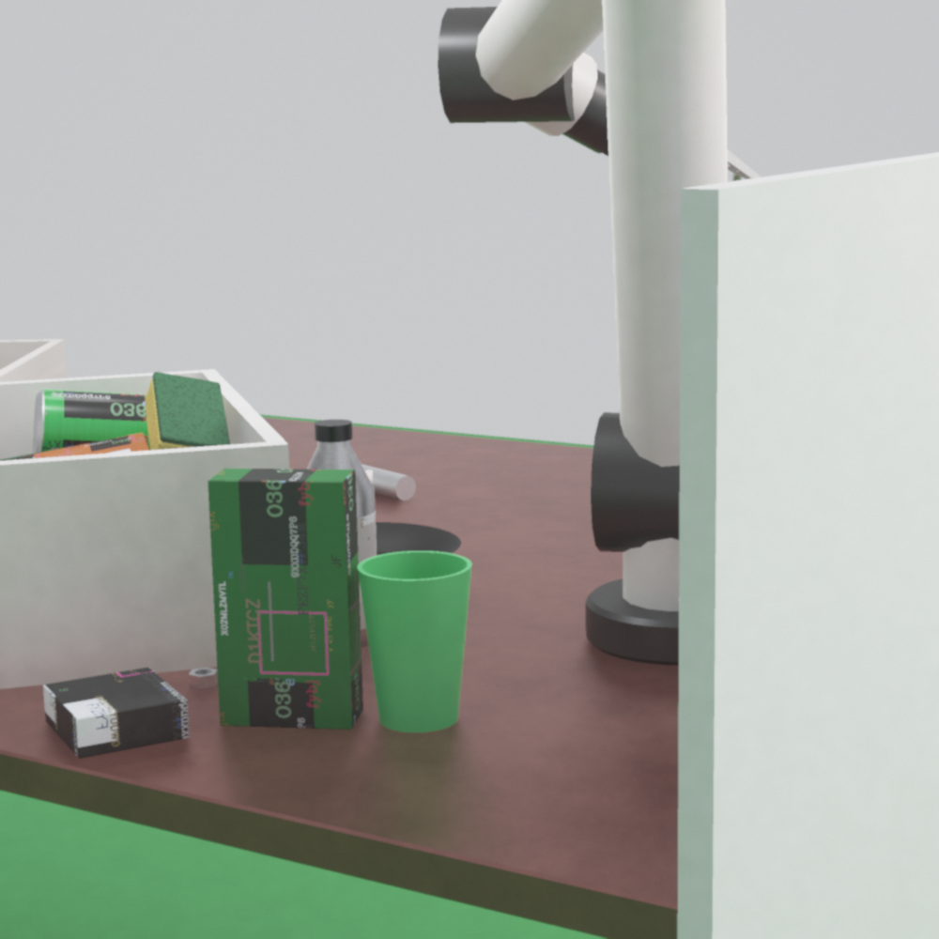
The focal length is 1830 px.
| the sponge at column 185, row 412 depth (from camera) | 153 cm |
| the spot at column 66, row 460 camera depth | 134 cm |
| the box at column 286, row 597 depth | 125 cm |
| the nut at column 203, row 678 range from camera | 135 cm |
